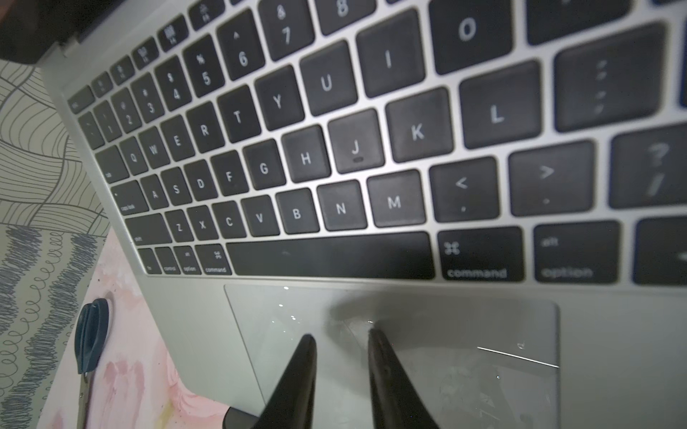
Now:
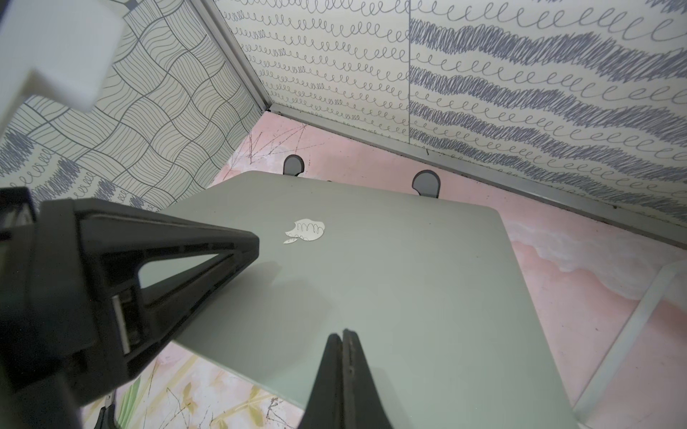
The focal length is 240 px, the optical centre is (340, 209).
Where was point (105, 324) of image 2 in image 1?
moved
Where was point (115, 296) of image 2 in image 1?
moved
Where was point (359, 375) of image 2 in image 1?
on the gripper
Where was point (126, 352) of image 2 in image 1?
moved
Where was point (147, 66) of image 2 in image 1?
out of view
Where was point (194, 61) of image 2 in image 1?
out of view
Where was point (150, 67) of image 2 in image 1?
out of view
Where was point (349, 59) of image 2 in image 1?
out of view
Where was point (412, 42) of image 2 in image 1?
out of view
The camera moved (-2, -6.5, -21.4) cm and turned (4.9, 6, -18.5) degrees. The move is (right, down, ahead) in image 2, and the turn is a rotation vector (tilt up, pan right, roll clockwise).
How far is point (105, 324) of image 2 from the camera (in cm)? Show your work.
Match in image 1: it moved, so can't triangulate
Estimated depth ≈ 8.5 cm
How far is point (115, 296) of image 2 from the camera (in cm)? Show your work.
Match in image 1: it moved, so can't triangulate
Estimated depth ≈ 8.8 cm
